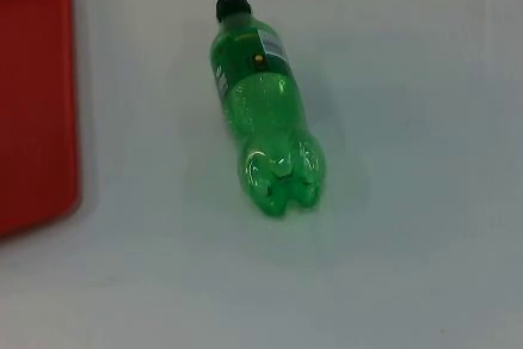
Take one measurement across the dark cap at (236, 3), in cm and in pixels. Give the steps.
Real size ≈ 2.7 cm
Endpoints: (217, 8), (247, 1)
Size in pixels = √((247 − 217)² + (8 − 1)²) = 31 px
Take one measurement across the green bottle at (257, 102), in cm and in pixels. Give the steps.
Real size ≈ 5.8 cm
Endpoints: (223, 111), (298, 93)
Size in pixels = √((298 − 223)² + (111 − 93)²) = 77 px
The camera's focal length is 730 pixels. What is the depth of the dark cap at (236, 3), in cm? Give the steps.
Depth = focal length × real size ÷ size in pixels = 730 × 2.7 ÷ 31 = 63.6 cm
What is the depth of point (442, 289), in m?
0.471
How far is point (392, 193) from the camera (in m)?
0.529
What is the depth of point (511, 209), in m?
0.513
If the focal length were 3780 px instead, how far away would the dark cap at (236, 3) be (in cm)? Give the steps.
Depth = focal length × real size ÷ size in pixels = 3780 × 2.7 ÷ 31 = 329.2 cm
